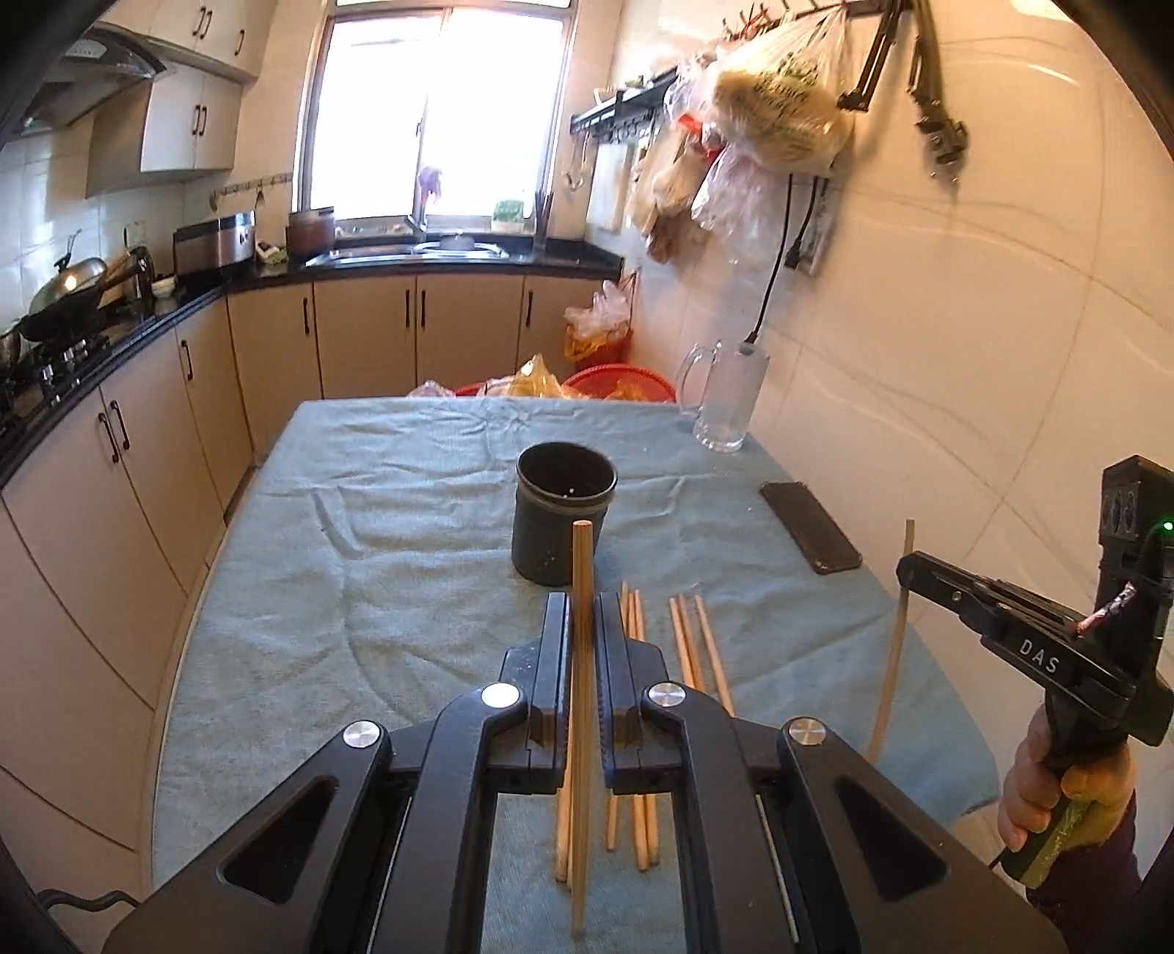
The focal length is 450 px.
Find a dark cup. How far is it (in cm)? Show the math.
Pixel: (544, 505)
Edge pixels: (515, 511), (604, 517)
Size in pixels = √((604 - 515)² + (517 - 511)²) = 89 px
Physical size ≈ 7.0 cm
Depth = focal length · physical size / size in pixels = 450 · 7.0 / 89 = 35.4 cm
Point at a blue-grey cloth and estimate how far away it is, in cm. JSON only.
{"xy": [365, 591], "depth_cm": 34.3}
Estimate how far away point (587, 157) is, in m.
1.517
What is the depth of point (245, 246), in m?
1.083
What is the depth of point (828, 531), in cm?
50.3
